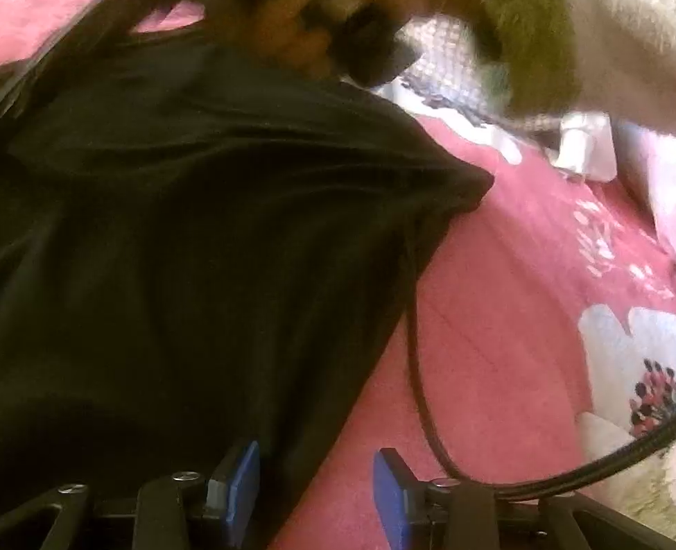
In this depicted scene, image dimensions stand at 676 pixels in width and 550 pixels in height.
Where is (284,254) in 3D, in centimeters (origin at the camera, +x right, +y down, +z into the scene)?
(-2.3, -0.9, 22.7)

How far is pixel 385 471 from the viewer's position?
0.401 feet

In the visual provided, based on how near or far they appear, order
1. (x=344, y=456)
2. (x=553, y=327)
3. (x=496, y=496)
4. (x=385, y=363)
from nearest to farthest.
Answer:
(x=496, y=496) < (x=344, y=456) < (x=385, y=363) < (x=553, y=327)

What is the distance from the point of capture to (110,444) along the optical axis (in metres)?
0.141

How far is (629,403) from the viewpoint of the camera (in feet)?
1.033

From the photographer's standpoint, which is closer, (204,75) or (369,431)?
(369,431)

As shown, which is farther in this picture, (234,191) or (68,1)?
(68,1)

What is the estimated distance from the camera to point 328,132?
0.309 meters

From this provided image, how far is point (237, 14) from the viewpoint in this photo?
19.1 centimetres

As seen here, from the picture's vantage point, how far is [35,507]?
0.254 ft

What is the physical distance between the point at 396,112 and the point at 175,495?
0.341m

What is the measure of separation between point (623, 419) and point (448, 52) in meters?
0.400

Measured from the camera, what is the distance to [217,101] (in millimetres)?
290

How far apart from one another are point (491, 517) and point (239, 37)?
19.6cm

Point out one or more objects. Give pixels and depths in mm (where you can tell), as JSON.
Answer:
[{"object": "pink floral bedspread", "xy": [509, 324], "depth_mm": 281}, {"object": "black garment", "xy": [51, 269], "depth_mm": 169}, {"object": "trailing cable", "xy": [419, 397]}]

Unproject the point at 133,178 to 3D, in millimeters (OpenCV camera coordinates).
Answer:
(-88, -44, 213)

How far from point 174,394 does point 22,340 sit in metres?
0.055

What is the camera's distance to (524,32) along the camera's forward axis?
9.24 inches
